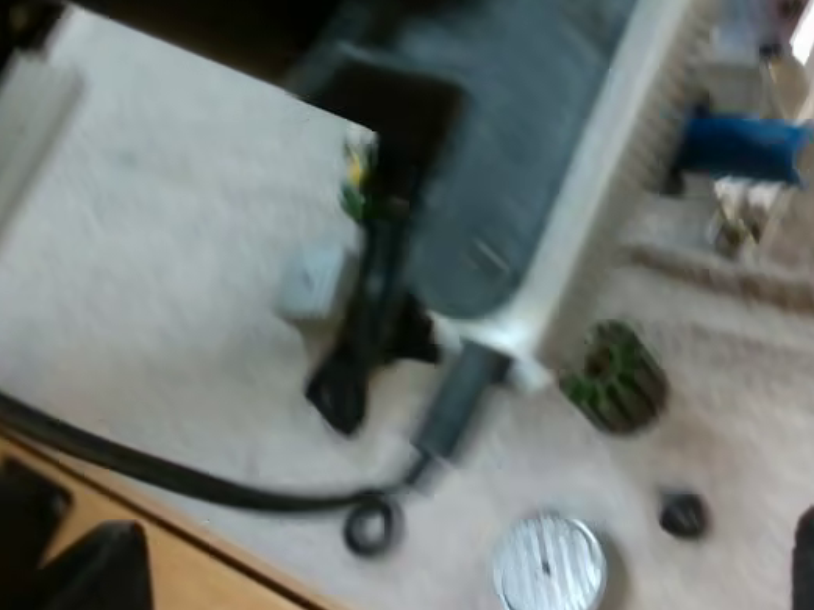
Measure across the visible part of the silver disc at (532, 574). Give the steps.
Real size ≈ 4.9 cm
Edge pixels: (492, 577), (606, 569)
Apparent size = √((606 − 492)² + (577 − 569)²) = 114 px
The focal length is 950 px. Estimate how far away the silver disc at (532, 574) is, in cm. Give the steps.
Depth = focal length × real size / apparent size = 950 × 4.9 / 114 = 40.8 cm
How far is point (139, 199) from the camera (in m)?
0.67
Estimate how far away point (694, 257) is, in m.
0.45
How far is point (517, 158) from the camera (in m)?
0.15
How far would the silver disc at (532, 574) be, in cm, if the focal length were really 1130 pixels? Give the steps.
Depth = focal length × real size / apparent size = 1130 × 4.9 / 114 = 48.6 cm
